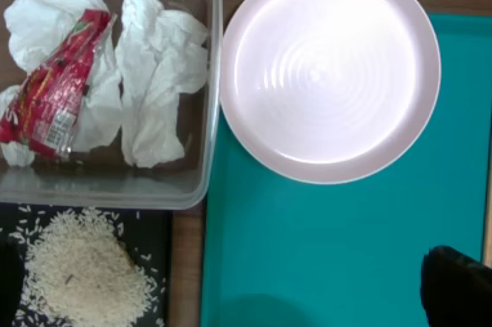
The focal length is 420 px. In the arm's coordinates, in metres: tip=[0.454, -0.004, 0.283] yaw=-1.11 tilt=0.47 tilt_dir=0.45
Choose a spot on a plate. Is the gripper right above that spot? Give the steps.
Plate: pixel (330, 83)
Spot straight below the gripper: (220, 157)
Error right in the image ~ 0.097 m
Error up in the image ~ 0.069 m
Image right, in the arm's axes = (cos(yaw), sin(yaw)) = (cos(-1.11), sin(-1.11)) = (0.445, -0.896)
Image up, in the arm's axes = (-sin(yaw), cos(yaw)) = (0.896, 0.445)
Move = error right * image right + error up * image up = 0.097 * (0.445, -0.896) + 0.069 * (0.896, 0.445) = (0.105, -0.056) m
Target = tip + move = (0.454, -0.004) + (0.105, -0.056) = (0.559, -0.060) m
Length of the move = sqrt(0.105**2 + (-0.056)**2) = 0.119 m
Lined up (within 0.02 m)? 0.119 >= 0.02, so no
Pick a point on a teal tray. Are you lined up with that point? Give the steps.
Teal tray: pixel (318, 247)
Spot straight below the gripper: (220, 157)
Error right in the image ~ 0.091 m
Error up in the image ~ -0.081 m
Image right, in the arm's axes = (cos(yaw), sin(yaw)) = (cos(-1.11), sin(-1.11)) = (0.445, -0.896)
Image up, in the arm's axes = (-sin(yaw), cos(yaw)) = (0.896, 0.445)
Move = error right * image right + error up * image up = 0.091 * (0.445, -0.896) + (-0.081) * (0.896, 0.445) = (-0.032, -0.118) m
Target = tip + move = (0.454, -0.004) + (-0.032, -0.118) = (0.422, -0.122) m
Length of the move = sqrt((-0.032)**2 + (-0.118)**2) = 0.122 m
Lined up (within 0.02 m)? 0.122 >= 0.02, so no
